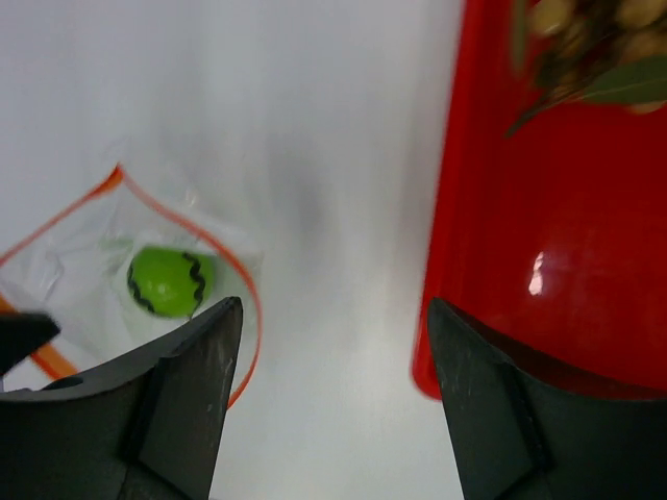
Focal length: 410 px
Who's farther from the camera here, the point at 44,35 or the point at 340,278? Answer: The point at 44,35 lies farther out.
Who's farther from the camera here, the point at 617,396 or the point at 556,348? Answer: The point at 556,348 lies farther out.
Who's farther from the camera here, the point at 557,114 or the point at 434,434? Answer: The point at 434,434 lies farther out.
